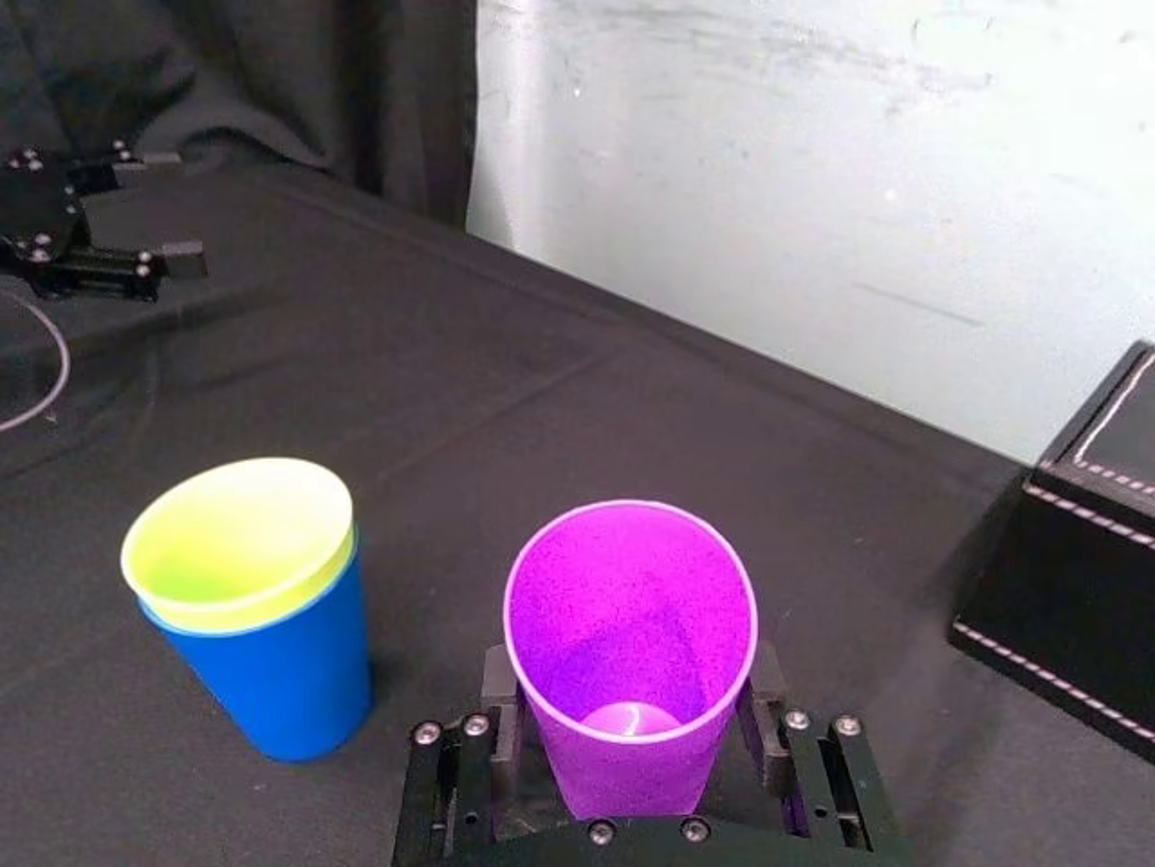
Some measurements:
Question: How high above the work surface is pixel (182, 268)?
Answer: Its height is 0.093 m.

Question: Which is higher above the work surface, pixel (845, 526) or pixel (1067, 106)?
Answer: It's pixel (1067, 106).

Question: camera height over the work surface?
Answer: It's 0.244 m up.

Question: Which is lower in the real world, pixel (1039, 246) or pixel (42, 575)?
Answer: It's pixel (42, 575).

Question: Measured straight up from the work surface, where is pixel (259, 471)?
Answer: It's 0.093 m up.

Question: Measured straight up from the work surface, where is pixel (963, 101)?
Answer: Its height is 0.124 m.

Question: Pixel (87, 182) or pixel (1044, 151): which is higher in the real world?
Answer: It's pixel (87, 182).

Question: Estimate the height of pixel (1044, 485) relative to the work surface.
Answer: It's 0.091 m up.

